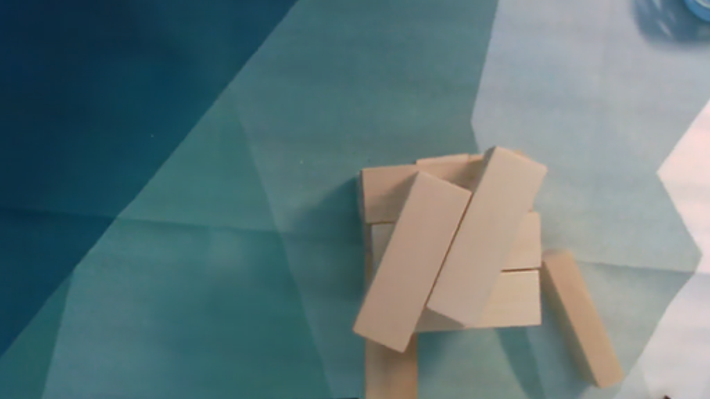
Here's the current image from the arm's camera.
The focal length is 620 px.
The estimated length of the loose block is 79 mm.
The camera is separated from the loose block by 335 mm.
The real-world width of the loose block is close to 20 mm.
